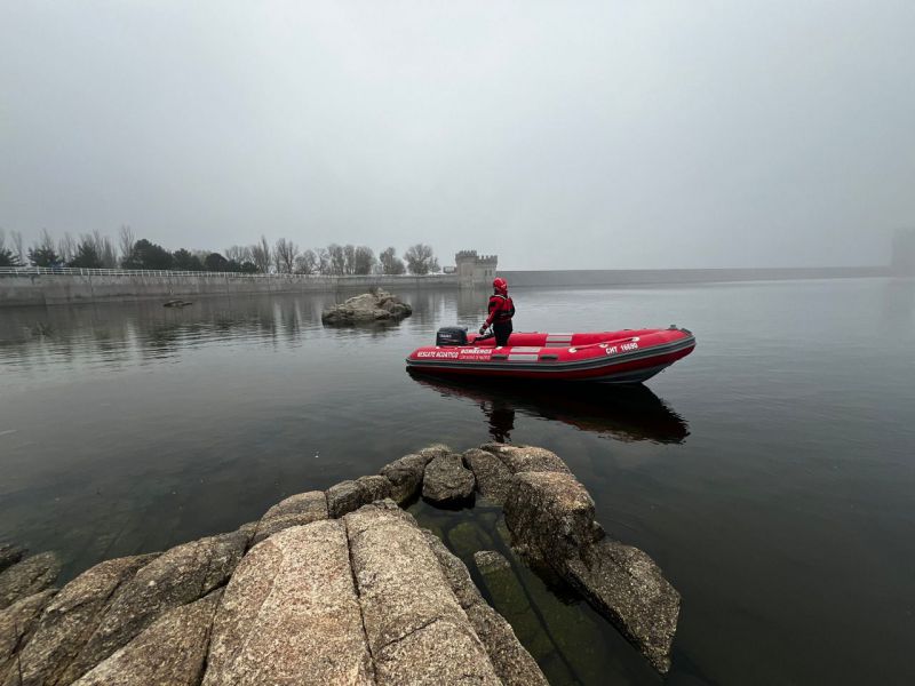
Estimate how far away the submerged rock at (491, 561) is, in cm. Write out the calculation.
Endpoints: (474, 562), (509, 562)
Physical size ≈ 36.9 cm
Size in the image = 509 - 474 = 35 px
Focal length ≈ 360 px
Distance from the camera = focal length * physical size / size in the image = 360 * 36.9 / 35 = 379.5 cm
